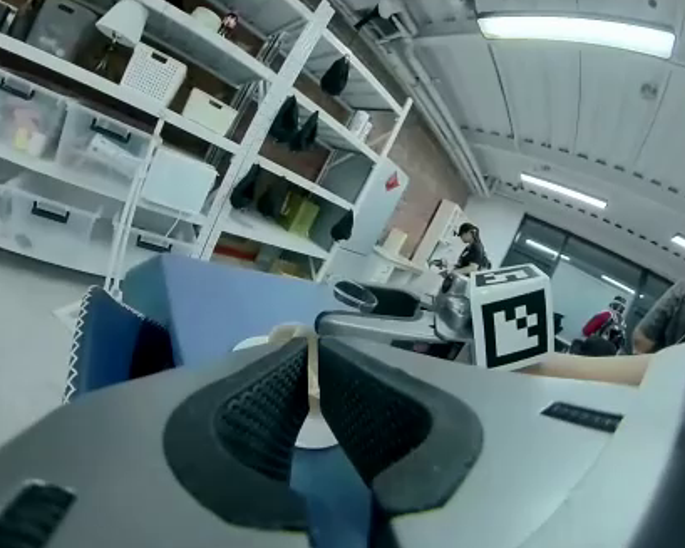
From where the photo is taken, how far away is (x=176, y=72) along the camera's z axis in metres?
0.712

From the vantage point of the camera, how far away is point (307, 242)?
190.8 centimetres

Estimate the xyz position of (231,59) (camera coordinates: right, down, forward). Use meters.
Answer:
(-0.527, -1.034, 0.872)

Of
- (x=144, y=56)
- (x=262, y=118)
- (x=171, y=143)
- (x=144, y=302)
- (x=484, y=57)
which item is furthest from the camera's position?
(x=484, y=57)

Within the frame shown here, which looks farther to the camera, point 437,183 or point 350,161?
point 437,183

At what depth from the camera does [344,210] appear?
1.912 metres

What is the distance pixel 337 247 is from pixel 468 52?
2.239 metres

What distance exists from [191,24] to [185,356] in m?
1.260

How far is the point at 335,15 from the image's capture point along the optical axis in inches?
56.72

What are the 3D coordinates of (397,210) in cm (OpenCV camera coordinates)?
(78.0, -86.1, 342.2)

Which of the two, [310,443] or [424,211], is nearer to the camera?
[310,443]

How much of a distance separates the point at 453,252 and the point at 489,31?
3.967 metres

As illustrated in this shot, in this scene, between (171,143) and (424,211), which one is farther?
(424,211)

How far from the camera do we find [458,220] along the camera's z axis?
4205mm

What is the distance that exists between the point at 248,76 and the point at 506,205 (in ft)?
16.570

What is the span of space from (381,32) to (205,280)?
8.647ft

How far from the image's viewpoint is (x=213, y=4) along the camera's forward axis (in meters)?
0.880

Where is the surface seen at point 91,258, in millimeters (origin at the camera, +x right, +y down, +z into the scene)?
(-1210, -4, 894)

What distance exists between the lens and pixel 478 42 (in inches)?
55.16

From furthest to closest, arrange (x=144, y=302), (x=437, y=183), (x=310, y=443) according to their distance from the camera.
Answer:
1. (x=437, y=183)
2. (x=144, y=302)
3. (x=310, y=443)

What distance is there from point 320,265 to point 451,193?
10.768ft

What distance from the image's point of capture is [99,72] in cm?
52.8

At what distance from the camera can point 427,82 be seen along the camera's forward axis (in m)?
1.973
